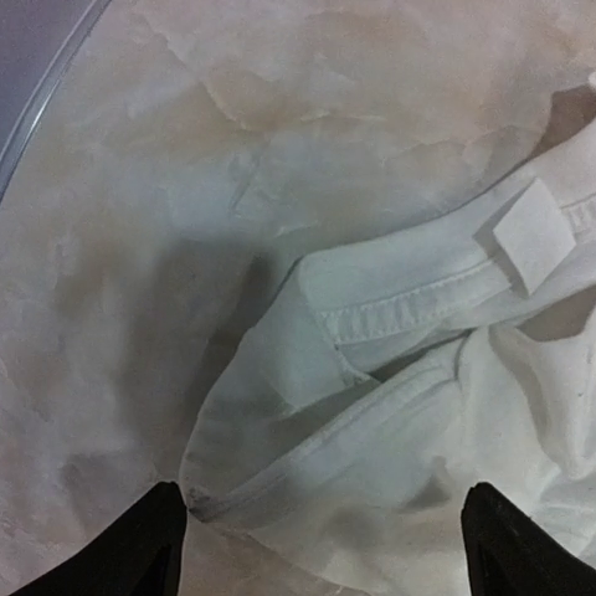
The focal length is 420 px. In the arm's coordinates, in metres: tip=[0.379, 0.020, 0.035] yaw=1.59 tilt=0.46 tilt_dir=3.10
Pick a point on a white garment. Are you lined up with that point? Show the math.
White garment: pixel (354, 419)
Spot straight below the gripper: (321, 480)
Gap right in the picture ≈ 0.009 m
Gap up in the picture ≈ 0.019 m
Picture right, in the arm's axes = (cos(yaw), sin(yaw)) = (cos(1.59), sin(1.59)) = (-0.019, 1.000)
Picture up, in the arm's axes = (-sin(yaw), cos(yaw)) = (-1.000, -0.019)
Move = gap right · picture right + gap up · picture up = 0.009 · (-0.019, 1.000) + 0.019 · (-1.000, -0.019) = (-0.019, 0.009) m
Target = tip + move = (0.379, 0.020) + (-0.019, 0.009) = (0.360, 0.029) m
Length of the move = √((-0.019)² + 0.009²) = 0.021 m
Lined up (within 0.02 m)? 0.021 ≥ 0.02, so no
